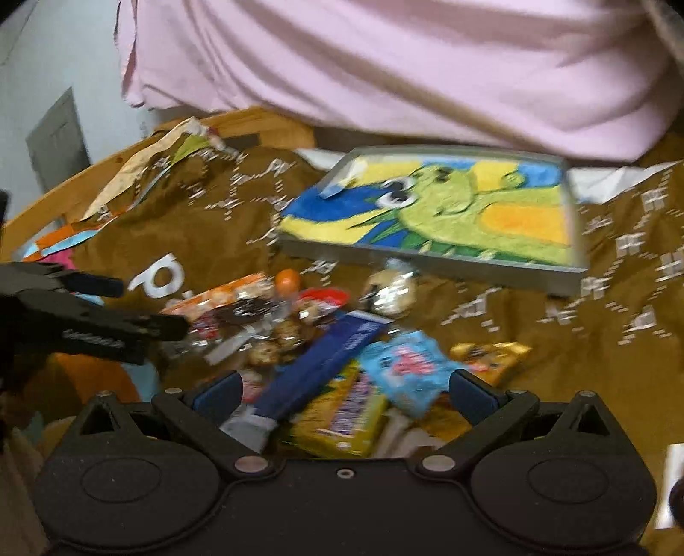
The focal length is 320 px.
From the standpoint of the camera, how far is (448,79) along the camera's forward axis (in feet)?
1.252

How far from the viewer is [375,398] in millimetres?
225

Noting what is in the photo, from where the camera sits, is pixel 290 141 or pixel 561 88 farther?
pixel 290 141

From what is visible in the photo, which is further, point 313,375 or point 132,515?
point 313,375

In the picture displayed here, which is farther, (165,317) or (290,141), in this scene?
(290,141)

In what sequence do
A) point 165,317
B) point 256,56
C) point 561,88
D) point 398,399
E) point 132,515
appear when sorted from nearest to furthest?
point 132,515 → point 165,317 → point 398,399 → point 561,88 → point 256,56

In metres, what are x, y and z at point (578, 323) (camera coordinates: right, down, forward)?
(0.217, 0.027, 0.240)

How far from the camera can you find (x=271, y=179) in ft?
1.571

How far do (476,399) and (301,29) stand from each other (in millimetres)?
567

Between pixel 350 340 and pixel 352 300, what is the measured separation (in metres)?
0.070

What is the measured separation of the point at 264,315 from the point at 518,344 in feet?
0.760

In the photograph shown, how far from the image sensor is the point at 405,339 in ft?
0.912

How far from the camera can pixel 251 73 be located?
499 millimetres

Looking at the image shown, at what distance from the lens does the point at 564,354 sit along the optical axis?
0.666 ft

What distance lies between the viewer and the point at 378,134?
50.7 centimetres

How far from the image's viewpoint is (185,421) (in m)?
0.069

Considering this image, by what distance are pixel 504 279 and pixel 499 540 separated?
0.280 m

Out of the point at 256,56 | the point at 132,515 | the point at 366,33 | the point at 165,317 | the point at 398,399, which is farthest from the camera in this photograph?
the point at 256,56

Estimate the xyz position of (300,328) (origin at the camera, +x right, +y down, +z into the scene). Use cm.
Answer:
(-3.9, 2.8, 27.3)

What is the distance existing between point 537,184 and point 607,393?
0.319 metres

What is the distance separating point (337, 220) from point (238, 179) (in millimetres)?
193

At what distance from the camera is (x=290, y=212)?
0.408 m

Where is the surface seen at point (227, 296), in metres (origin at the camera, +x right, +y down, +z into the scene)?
(-0.120, 0.001, 0.308)
